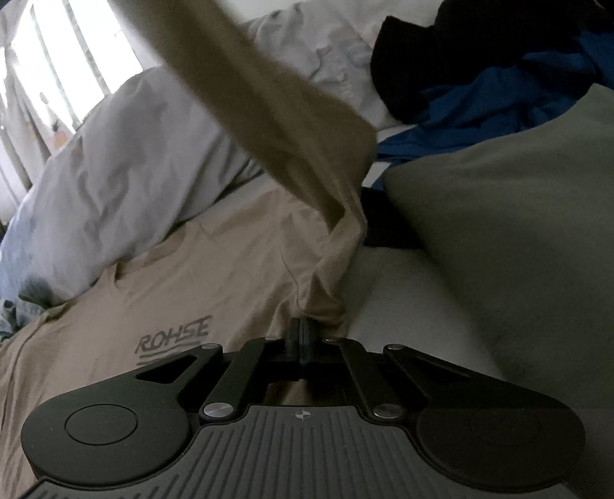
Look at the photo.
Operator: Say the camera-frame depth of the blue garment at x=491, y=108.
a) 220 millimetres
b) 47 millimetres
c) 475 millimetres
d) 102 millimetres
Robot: a
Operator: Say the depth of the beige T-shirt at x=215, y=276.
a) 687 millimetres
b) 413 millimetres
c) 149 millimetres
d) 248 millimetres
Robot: d
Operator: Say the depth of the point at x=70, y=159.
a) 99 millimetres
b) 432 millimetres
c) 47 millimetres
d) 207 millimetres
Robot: b
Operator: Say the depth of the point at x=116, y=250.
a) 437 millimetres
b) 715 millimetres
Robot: a
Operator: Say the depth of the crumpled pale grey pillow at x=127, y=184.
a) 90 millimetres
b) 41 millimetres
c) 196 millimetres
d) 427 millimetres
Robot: d
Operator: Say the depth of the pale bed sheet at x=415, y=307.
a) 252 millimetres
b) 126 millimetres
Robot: b
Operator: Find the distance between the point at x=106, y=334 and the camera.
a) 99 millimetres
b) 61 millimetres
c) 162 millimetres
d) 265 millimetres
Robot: d
